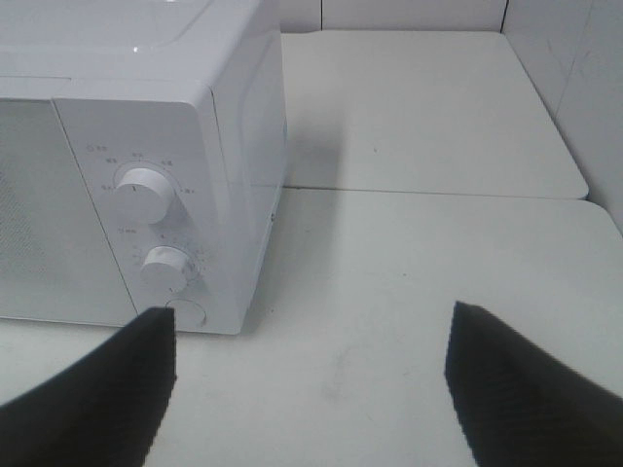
1. Distance from camera to the surface at (282, 227) minus distance to the surface at (271, 391): what is it?
a: 10.0 in
b: 6.5 in
b
2. Distance from camera to the surface at (482, 31) minus distance to the surface at (579, 51): what is it?
a: 15.4 in
b: 21.6 in
a
3. Distance from camera to the surface at (369, 21) minus distance to the surface at (477, 91): what is it?
a: 2.1 in
b: 1.0 in
c: 8.2 in
d: 4.1 in
c
4. Let me know the depth of the surface at (33, 449).
a: 0.8 in
b: 2.5 in
c: 1.4 in
b
